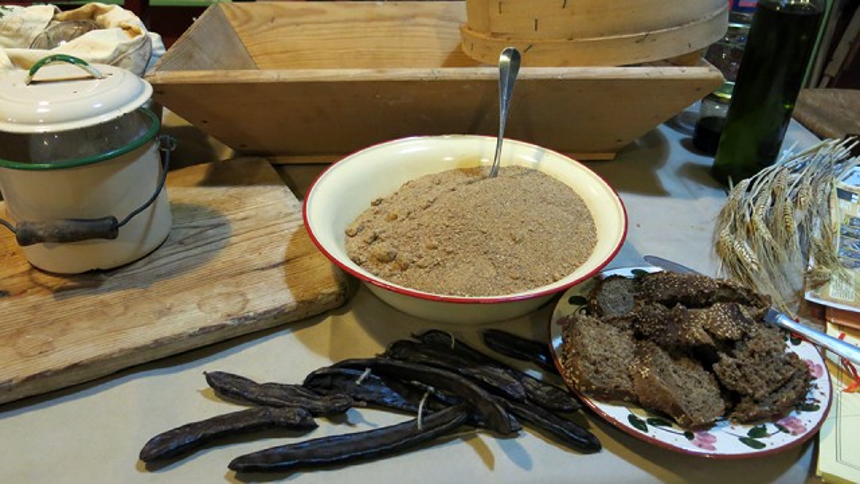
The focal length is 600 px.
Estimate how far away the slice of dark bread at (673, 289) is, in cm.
73.6
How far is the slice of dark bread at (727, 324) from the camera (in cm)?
68.4
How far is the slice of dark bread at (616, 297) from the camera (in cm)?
77.0
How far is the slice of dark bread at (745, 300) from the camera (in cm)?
73.8
